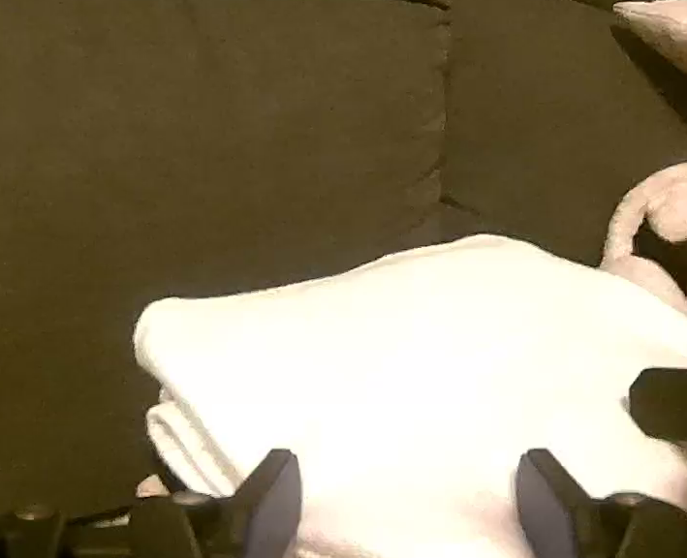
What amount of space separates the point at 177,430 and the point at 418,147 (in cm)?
28.3

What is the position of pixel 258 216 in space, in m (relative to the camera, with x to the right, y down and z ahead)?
(-0.042, -0.031, 0.357)

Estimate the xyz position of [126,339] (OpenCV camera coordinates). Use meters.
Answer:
(-0.100, 0.027, 0.323)

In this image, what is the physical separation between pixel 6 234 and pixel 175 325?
0.128 meters

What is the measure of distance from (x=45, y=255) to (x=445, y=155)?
292mm

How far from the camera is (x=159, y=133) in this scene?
336 millimetres

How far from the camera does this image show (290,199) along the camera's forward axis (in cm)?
36.9

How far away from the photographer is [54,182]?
30.8 cm

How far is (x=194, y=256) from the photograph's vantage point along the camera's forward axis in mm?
337

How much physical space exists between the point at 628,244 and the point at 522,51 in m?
0.167

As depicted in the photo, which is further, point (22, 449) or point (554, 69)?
point (554, 69)

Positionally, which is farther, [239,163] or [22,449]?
[239,163]

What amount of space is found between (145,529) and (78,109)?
27.3 centimetres

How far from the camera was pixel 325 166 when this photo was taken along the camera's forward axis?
382mm

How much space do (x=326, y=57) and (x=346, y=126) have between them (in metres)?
0.041

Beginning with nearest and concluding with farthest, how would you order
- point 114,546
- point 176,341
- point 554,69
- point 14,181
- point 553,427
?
point 114,546, point 553,427, point 176,341, point 14,181, point 554,69

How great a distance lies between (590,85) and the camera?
1.785 feet

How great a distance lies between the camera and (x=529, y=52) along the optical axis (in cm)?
52.3

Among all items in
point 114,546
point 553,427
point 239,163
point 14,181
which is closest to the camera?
point 114,546

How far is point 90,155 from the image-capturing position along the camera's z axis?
0.318 meters

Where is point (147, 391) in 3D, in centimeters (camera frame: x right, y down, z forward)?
(-9.3, 5.3, 33.1)

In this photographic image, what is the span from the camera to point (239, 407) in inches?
7.08

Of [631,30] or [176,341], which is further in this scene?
[631,30]
